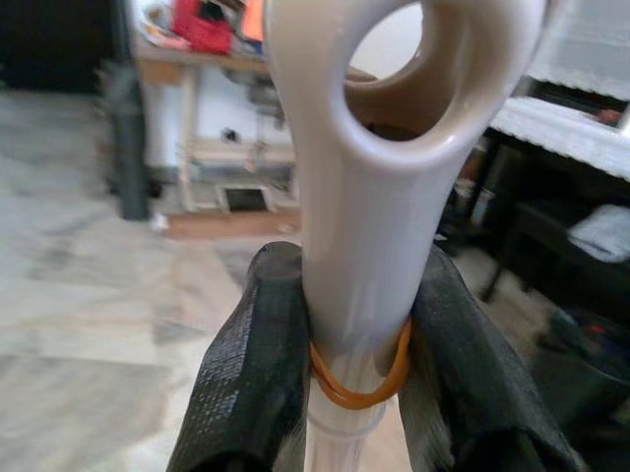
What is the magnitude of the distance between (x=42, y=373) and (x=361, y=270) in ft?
3.988

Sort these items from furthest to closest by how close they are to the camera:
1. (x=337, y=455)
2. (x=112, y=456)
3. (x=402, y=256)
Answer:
(x=112, y=456), (x=337, y=455), (x=402, y=256)

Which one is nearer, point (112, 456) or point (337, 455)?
point (337, 455)

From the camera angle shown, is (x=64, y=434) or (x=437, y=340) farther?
(x=64, y=434)

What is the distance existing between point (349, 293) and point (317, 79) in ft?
0.111

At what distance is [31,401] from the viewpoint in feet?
3.091

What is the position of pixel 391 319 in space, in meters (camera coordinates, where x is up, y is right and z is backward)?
(-0.014, 0.012, -0.068)

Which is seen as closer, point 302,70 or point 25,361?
point 302,70

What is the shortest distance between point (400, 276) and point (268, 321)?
0.87 inches

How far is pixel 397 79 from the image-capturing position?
0.232 feet

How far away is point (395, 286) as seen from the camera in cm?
6.4

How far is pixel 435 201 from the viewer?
0.197 ft

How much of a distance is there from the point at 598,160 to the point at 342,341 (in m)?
1.492

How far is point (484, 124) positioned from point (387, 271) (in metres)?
0.029

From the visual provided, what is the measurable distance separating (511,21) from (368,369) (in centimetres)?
6.3

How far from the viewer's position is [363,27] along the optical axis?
0.061 meters

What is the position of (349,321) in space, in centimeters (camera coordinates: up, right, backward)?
(-1.5, 0.5, -6.7)

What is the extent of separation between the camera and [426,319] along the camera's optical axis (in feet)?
0.216

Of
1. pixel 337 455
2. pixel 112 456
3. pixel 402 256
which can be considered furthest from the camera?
pixel 112 456

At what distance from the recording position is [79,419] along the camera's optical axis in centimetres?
92.9

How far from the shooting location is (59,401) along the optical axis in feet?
3.122

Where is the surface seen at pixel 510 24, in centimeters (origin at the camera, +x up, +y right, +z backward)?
(3.3, 3.0, -6.3)

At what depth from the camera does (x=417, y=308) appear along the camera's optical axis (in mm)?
69
